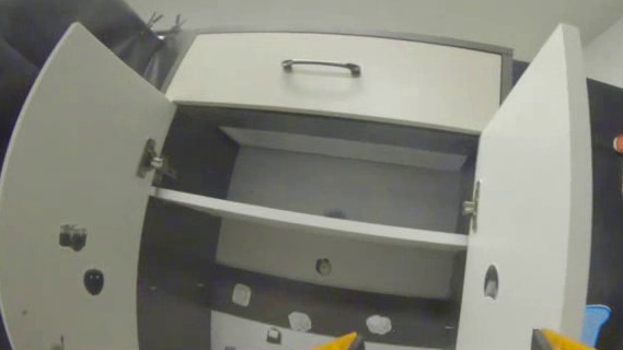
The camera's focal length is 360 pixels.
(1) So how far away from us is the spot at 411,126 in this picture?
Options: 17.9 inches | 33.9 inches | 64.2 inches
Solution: 17.9 inches
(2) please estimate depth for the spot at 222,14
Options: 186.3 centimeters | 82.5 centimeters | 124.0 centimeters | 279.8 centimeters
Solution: 279.8 centimeters
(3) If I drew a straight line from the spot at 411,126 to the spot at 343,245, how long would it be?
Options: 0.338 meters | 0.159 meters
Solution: 0.338 meters
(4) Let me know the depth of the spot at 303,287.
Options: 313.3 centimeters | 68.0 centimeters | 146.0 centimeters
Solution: 68.0 centimeters
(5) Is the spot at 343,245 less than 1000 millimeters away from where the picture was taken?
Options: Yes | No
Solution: Yes
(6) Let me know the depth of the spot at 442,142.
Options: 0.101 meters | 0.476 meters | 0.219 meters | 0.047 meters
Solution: 0.476 meters
